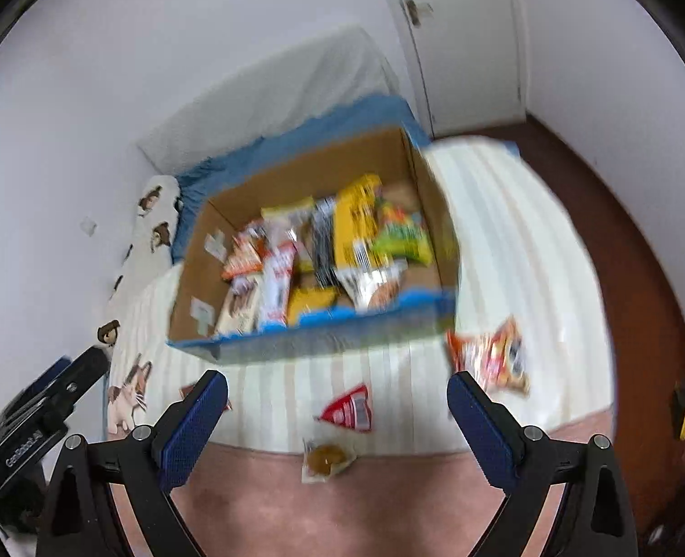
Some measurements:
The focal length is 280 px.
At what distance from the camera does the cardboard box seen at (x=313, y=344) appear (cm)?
Its depth is about 28.2 centimeters.
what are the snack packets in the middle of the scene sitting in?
most of them are in an open cardboard box, and a few lie outside it.
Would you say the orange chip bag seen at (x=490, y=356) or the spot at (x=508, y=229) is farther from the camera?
Looks like the spot at (x=508, y=229).
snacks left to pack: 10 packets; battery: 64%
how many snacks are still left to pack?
10 packets
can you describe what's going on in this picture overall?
a robot gripper is over what looks like a bed, with an open cardboard box full of packaged snacks on it. a few more wrapped items are lying loose in front of the box. there's a white door and a dark reddish-brown floor in the background.
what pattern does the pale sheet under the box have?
soft stripes
